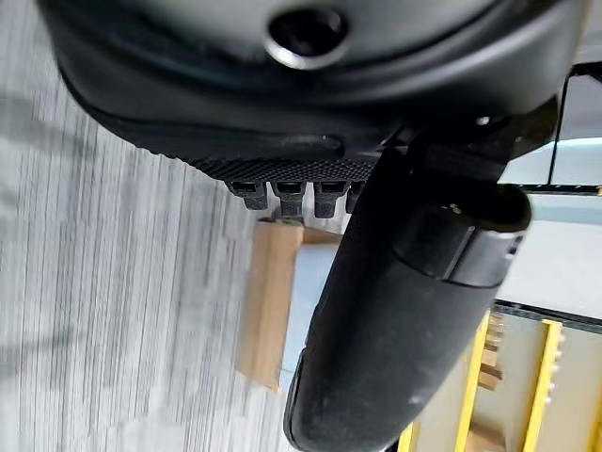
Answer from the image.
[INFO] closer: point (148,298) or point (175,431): point (148,298)
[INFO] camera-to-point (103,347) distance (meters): 0.682
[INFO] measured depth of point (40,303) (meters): 0.577
